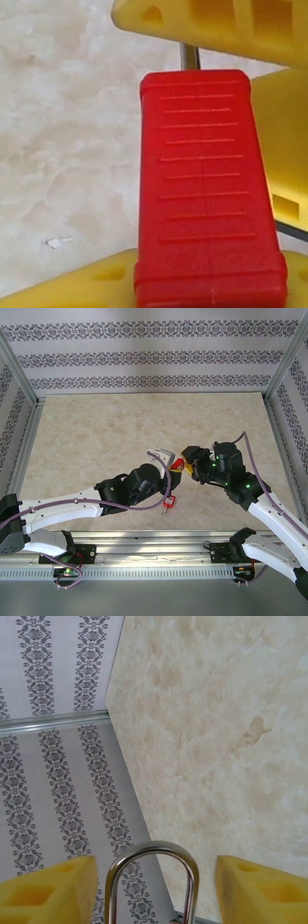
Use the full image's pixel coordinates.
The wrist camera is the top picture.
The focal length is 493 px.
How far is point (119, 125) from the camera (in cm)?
38.8
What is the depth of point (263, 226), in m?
0.071
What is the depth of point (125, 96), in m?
0.406
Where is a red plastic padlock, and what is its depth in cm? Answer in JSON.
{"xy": [197, 192], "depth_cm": 7.5}
